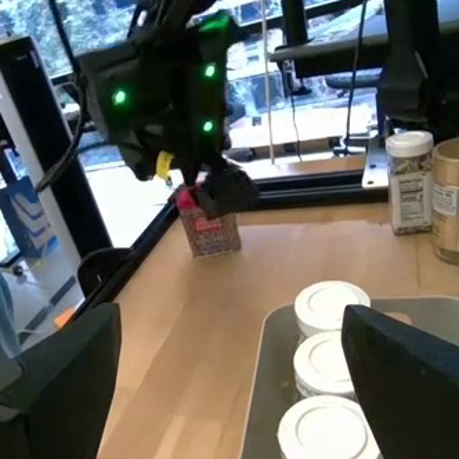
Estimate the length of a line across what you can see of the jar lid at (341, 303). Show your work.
Actual size ≈ 4.3 cm
Edge pixels: (297, 312), (368, 298)
Size in pixels = sqrt((368 - 297)^2 + (312 - 298)^2) = 72 px
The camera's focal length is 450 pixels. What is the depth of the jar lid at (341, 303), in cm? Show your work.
Depth = focal length * actual size / size in pixels = 450 * 4.3 / 72 = 26.9 cm
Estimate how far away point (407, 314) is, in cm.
30.5
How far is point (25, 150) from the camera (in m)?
1.293
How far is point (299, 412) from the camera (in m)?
0.213
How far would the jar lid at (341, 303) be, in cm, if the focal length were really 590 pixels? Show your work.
Depth = focal length * actual size / size in pixels = 590 * 4.3 / 72 = 35.2 cm
